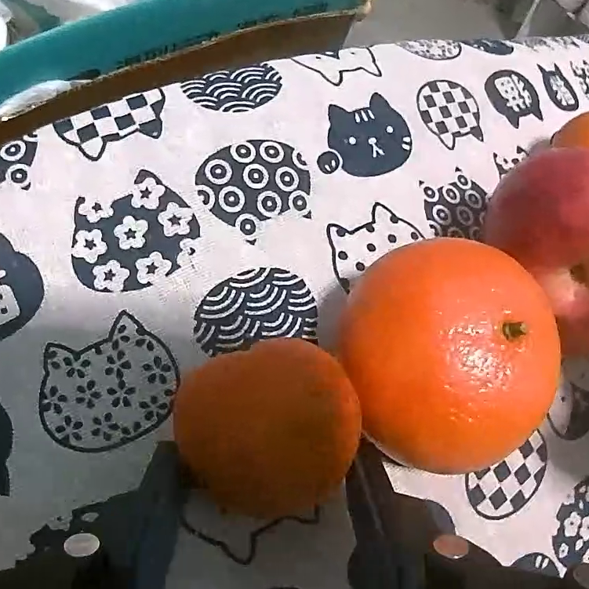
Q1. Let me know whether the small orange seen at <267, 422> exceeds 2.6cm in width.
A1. Yes.

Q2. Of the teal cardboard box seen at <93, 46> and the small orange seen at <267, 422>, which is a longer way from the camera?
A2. The teal cardboard box.

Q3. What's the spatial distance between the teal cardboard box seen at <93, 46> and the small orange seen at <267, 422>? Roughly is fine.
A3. 25cm.

